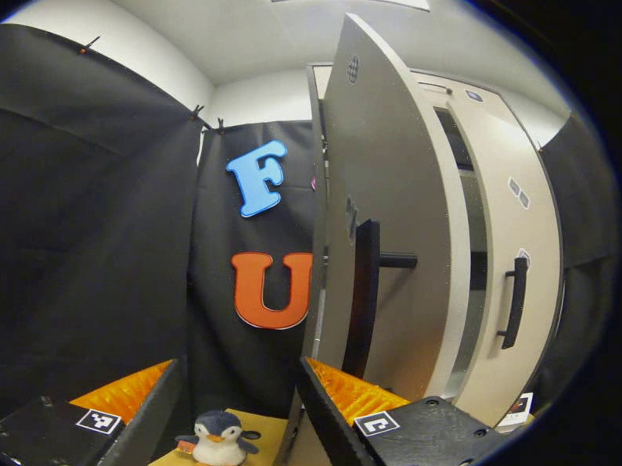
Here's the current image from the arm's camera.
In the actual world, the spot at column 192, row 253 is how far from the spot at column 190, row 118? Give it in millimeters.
657 mm
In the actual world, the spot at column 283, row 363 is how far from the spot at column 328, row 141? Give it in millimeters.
790 mm
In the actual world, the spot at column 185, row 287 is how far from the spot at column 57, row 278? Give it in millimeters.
464 mm
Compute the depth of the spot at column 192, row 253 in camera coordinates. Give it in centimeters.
83.2 cm
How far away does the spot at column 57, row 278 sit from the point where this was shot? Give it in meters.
0.353 m
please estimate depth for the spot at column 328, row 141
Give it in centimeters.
38.3 cm
